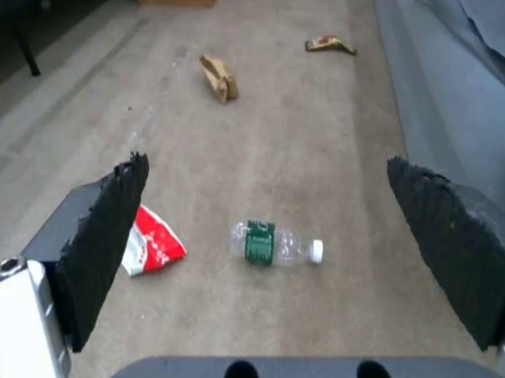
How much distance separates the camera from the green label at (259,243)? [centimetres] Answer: 55.4
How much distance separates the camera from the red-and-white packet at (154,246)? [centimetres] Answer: 58.9
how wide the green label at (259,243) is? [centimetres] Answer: 5.1
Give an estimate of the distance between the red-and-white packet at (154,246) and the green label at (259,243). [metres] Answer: 0.211
